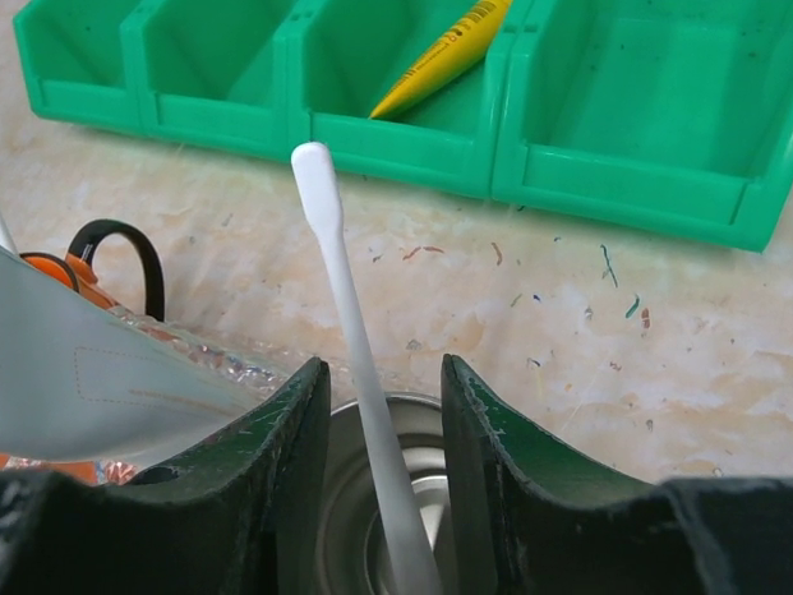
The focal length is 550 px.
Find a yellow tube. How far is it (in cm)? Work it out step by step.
Location: (455, 52)
Edges: (436, 41), (464, 71)
Size in pixels = sqrt((464 - 436)^2 + (71 - 41)^2) = 41 px
Real size: about 2.4 cm
Depth = focal length * real size / size in pixels = 550 * 2.4 / 41 = 32.2 cm
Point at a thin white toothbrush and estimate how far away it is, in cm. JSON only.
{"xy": [312, 164], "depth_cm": 13.6}
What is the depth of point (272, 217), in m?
0.339
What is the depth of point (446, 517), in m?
0.226
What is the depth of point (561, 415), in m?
0.240
